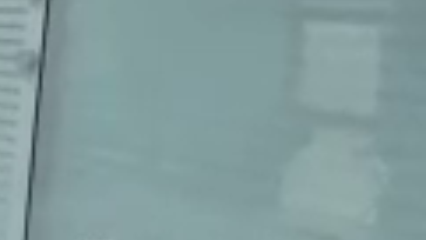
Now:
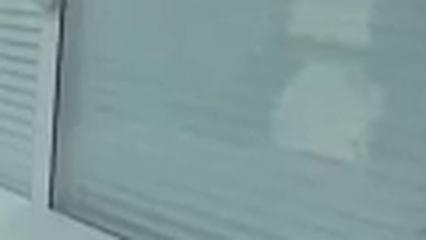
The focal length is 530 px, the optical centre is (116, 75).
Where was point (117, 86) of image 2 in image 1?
[104, 155]
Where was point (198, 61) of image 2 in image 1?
[187, 131]
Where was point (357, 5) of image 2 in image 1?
[361, 75]
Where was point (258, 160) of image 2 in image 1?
[248, 236]
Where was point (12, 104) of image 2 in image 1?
out of view
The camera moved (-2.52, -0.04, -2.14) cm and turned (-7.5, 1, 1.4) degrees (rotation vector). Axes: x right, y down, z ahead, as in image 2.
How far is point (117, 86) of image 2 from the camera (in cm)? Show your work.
In image 1: (104, 155)
Lens distortion: small
Corrected for the turn = (104, 155) rotated by (7.5, -1, -1.4) degrees = (96, 85)
Parallax in x = 96 - 117 = -21 px
Pixels from centre = 96 - 116 = -20 px
Depth = (focal length · move right - pixels from centre · move ahead) / parallax = (530 · (-2.52) - (-20) · (-2.14)) / (-21) = (-1335.6 - 42.8) / (-21) = -1378.4 / (-21) = 65.6 cm
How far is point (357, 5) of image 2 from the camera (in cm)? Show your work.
In image 1: (361, 75)
Lens distortion: too large to triangulate
Depth ≈ 46.6 cm
